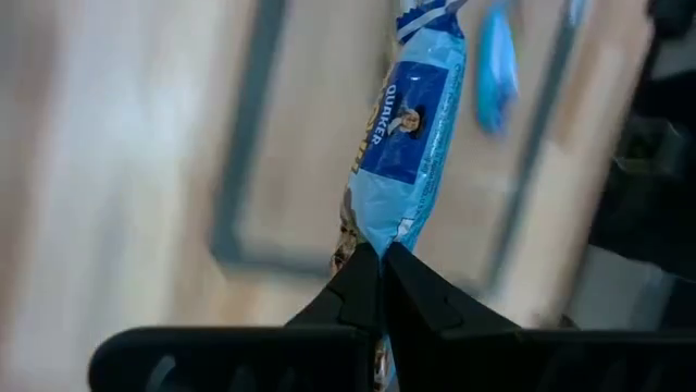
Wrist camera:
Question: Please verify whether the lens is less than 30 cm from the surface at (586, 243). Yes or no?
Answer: No

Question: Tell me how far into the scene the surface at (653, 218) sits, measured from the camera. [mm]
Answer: 361 mm

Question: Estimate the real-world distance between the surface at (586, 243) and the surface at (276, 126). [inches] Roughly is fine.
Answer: 14 in

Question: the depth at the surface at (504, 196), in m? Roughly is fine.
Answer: 0.35 m

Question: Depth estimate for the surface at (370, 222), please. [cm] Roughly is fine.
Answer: 10 cm

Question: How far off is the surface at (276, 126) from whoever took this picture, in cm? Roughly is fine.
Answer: 29 cm

